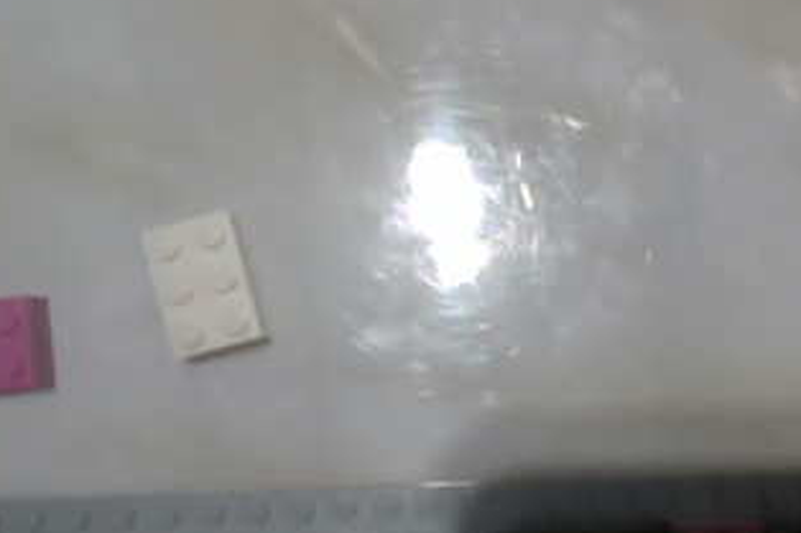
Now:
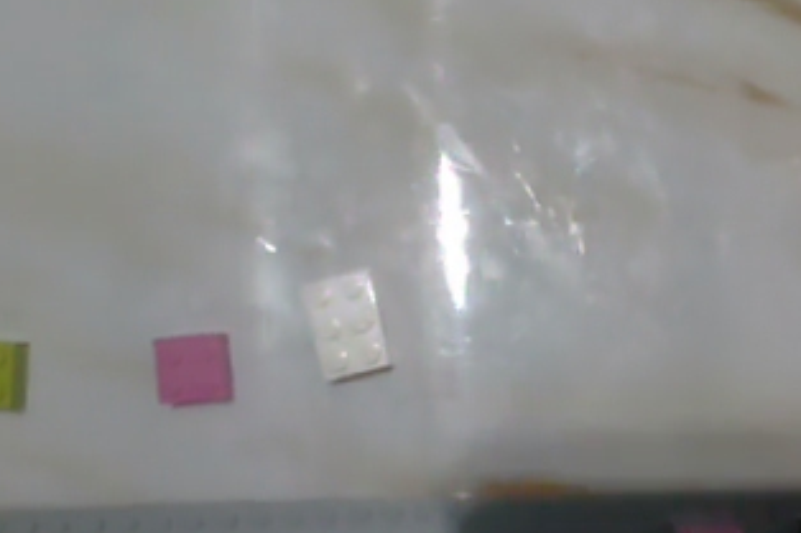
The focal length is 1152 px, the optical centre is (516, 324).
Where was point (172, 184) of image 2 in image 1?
out of view
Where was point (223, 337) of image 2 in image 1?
[36, 303]
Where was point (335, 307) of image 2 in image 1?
[187, 261]
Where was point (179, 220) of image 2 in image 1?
out of view
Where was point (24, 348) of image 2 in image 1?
out of view
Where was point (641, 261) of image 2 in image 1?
[602, 194]
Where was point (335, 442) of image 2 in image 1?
[194, 442]
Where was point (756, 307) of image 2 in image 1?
[756, 253]
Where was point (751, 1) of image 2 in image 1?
out of view
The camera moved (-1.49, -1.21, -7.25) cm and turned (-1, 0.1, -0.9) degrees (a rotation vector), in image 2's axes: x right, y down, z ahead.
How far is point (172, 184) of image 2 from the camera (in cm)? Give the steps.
In image 1: out of view, so can't triangulate
Estimated depth ≈ 28.5 cm
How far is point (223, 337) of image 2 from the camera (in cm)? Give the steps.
In image 1: (36, 303)
Lens distortion: small
Without the rotation = (36, 303) rotated by (1, -0.1, 0.9) degrees = (34, 275)
Disparity in x = 34 - 223 = -189 px
Pixels from centre = 34 - 516 = -482 px
Depth = (focal length * move right - pixels from centre * move ahead) / disparity = (1152 * (-1.49) - (-482) * (-7.25)) / (-189) = (-1716.48 - 3494.5) / (-189) = -5210.98 / (-189) = 27.6 cm
